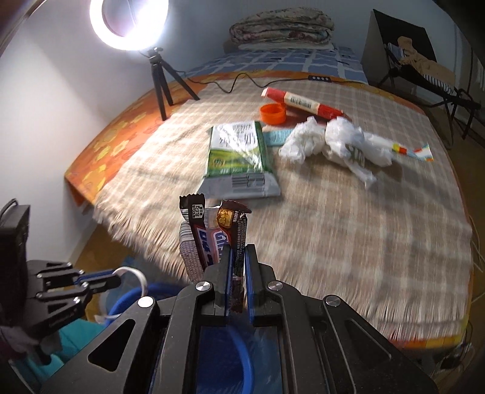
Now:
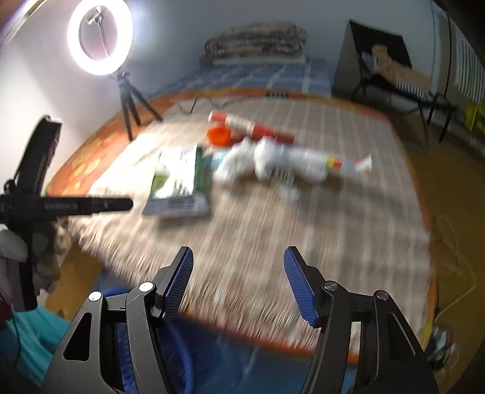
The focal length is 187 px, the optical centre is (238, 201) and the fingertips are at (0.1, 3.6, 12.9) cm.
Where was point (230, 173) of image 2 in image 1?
[299, 153]
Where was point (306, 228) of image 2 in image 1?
[379, 214]
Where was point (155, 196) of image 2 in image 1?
[213, 176]
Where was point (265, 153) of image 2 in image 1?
[344, 131]
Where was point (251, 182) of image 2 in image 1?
[319, 163]
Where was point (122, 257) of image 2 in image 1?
[168, 247]
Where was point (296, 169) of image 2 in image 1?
[366, 152]
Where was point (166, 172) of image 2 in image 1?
[225, 149]
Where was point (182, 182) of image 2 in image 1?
[247, 160]
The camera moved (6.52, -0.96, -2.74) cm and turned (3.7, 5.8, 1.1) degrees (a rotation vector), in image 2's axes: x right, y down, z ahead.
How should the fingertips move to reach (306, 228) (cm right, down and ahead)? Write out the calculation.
In image 1: (379, 214)
Lens distortion: too large to triangulate
Estimated depth ≈ 21.6 cm
Right of the camera ≈ 8.2 cm
Down from the camera ≈ 3.4 cm
From the fingertips = (right, down, depth) - fingertips = (8.2, 3.4, 21.6) - (0.1, 3.6, 12.9) = (8.1, -0.2, 8.7) cm
Would the fingertips close on that exact spot? no
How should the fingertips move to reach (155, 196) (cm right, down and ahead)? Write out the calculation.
In image 1: (213, 176)
Lens distortion: too large to triangulate
Estimated depth ≈ 24.0 cm
Right of the camera ≈ -11.5 cm
Down from the camera ≈ -0.6 cm
From the fingertips = (right, down, depth) - fingertips = (-11.5, -0.6, 24.0) - (0.1, 3.6, 12.9) = (-11.6, -4.2, 11.1) cm
Would the fingertips close on that exact spot? no
